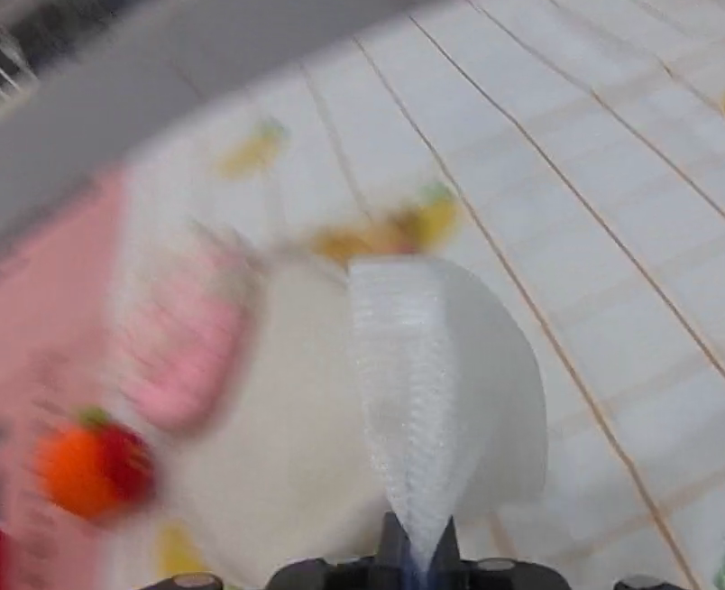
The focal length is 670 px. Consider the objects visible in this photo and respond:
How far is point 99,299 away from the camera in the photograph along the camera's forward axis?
1.409ft

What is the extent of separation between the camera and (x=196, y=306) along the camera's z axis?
11.73 inches

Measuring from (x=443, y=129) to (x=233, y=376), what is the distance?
21.1 centimetres

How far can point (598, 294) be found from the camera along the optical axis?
0.275 meters

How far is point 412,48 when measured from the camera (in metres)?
0.509

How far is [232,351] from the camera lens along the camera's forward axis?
11.18 inches

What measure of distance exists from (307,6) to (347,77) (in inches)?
48.52

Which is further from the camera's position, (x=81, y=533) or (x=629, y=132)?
(x=629, y=132)

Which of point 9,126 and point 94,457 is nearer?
point 94,457

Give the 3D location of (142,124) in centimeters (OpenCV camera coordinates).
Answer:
(-58.5, -45.7, 169.1)

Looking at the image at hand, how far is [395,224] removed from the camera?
0.354m

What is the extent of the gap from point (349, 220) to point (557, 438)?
18.7 cm

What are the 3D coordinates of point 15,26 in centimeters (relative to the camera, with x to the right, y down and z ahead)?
(-100.3, -79.1, 165.7)

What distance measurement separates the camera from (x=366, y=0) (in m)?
1.625

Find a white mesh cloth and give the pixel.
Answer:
(431, 384)

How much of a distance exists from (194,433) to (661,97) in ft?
1.012

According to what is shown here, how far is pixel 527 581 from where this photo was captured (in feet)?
0.276

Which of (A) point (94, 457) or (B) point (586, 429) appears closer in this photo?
(B) point (586, 429)
